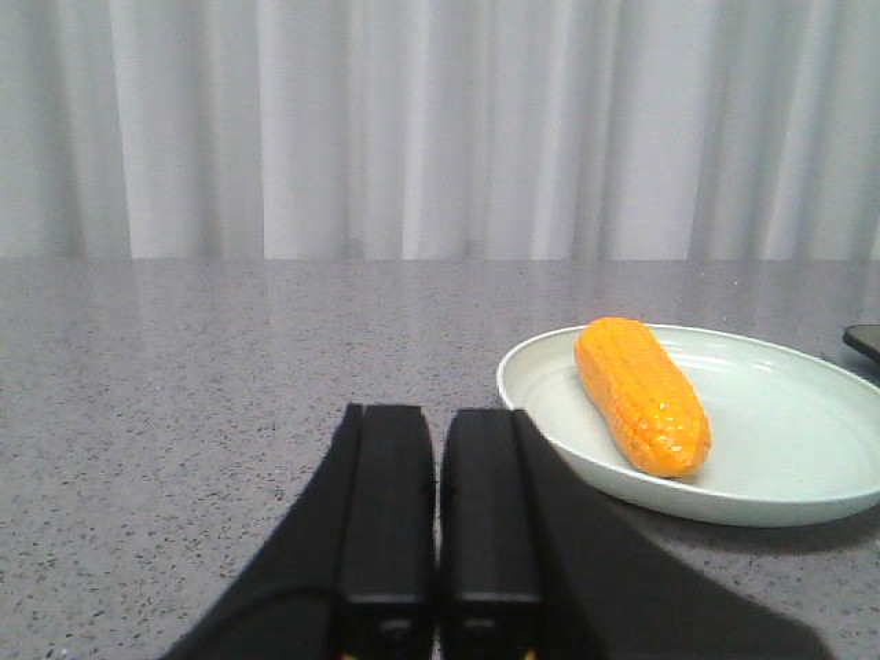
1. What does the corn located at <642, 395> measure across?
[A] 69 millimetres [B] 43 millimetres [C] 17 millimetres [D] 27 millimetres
[B] 43 millimetres
